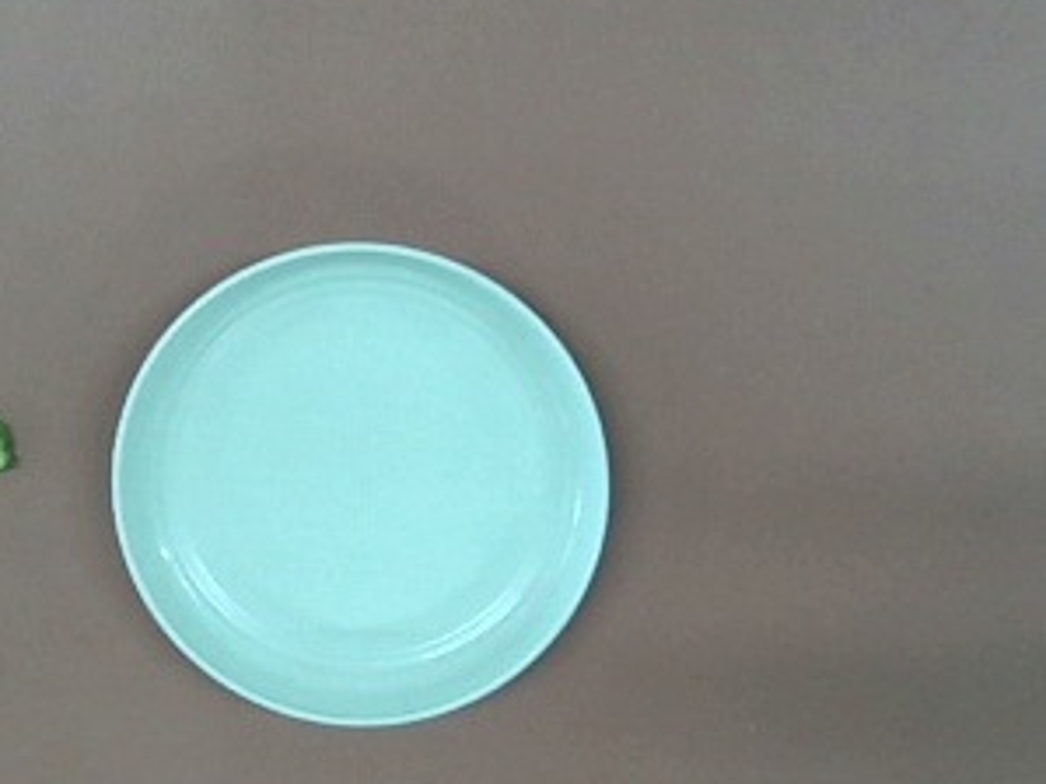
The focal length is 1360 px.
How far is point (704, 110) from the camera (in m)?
0.530
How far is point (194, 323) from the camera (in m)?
0.530
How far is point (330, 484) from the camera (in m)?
0.560
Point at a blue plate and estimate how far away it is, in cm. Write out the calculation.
Position in the image: (362, 453)
Edge pixels: (113, 484), (606, 484)
Span in the image = 606 - 113 = 493 px
Physical span: about 19.7 cm
Depth = focal length * physical span / span in the image = 1360 * 19.7 / 493 = 54.3 cm
